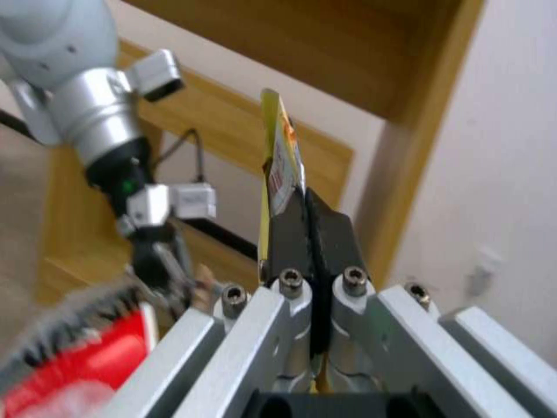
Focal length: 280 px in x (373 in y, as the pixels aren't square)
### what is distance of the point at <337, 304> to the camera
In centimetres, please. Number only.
9.1

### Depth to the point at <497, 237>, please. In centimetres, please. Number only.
103.9

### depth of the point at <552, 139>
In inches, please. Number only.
37.8

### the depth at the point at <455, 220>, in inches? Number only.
41.6

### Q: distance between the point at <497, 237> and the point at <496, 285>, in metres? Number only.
0.144

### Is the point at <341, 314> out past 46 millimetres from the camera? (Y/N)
Y

